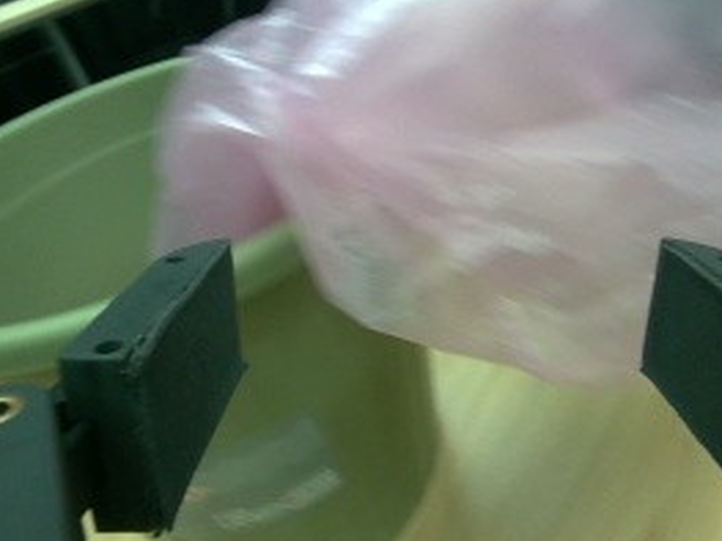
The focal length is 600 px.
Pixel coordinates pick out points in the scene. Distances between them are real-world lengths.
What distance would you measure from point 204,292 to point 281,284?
83 mm

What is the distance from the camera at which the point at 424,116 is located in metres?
0.128

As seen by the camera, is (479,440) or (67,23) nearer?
(479,440)

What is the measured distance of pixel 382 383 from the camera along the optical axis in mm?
234

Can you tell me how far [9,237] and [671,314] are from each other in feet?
0.956

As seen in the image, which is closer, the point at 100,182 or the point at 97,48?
the point at 100,182

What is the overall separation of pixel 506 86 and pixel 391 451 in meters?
0.178

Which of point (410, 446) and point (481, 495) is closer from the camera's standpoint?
point (410, 446)

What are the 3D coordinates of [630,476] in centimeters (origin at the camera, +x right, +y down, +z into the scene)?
(13.4, 10.2, 28.8)

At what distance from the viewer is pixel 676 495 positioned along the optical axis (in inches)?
10.81

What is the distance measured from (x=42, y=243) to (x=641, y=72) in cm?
28.1

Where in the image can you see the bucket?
(20, 256)

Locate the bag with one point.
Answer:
[583,157]

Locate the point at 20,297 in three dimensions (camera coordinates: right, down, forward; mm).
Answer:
(-158, 13, 285)

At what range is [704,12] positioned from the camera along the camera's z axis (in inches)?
5.17

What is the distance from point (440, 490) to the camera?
1.011 feet

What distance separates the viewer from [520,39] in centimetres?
12.9

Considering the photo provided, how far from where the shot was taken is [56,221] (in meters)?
0.309

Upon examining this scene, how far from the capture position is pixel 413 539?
0.953 feet
